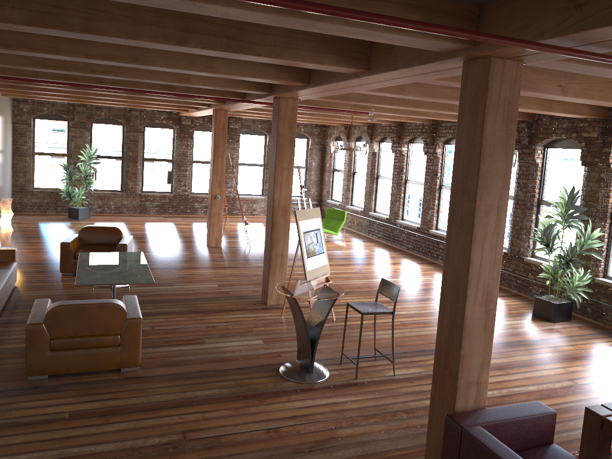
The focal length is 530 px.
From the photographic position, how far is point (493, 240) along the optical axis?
3.75 m

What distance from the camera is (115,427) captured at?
14.3 ft

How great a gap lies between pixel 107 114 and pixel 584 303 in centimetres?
1299

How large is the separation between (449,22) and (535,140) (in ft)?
22.0

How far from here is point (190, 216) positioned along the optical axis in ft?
54.3

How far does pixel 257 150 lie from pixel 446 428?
14243 mm

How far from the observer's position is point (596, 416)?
3.99m

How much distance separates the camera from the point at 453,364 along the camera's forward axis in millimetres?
3834

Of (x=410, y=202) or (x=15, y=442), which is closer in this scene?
(x=15, y=442)

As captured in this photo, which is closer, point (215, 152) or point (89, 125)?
point (215, 152)

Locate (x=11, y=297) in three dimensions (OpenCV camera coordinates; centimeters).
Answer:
(-418, 131, 751)

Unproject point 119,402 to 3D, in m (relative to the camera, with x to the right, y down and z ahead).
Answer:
(-1.68, 1.78, 4.77)

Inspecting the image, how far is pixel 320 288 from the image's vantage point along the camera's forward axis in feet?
18.4

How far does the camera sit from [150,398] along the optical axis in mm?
4881

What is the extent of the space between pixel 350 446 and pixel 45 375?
9.84 ft

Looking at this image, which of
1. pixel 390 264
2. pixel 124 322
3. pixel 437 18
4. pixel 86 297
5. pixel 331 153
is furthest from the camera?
pixel 331 153

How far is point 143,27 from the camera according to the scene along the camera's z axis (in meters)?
4.09

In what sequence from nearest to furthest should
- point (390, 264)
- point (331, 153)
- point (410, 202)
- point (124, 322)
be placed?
point (124, 322) → point (390, 264) → point (410, 202) → point (331, 153)

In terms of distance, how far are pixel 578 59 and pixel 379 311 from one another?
3079mm

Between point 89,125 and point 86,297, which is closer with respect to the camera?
point 86,297

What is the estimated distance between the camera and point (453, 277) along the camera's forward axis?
3.85 metres

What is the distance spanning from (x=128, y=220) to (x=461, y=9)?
13.2 metres

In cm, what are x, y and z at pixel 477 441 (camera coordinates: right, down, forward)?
(110, 152, 341)
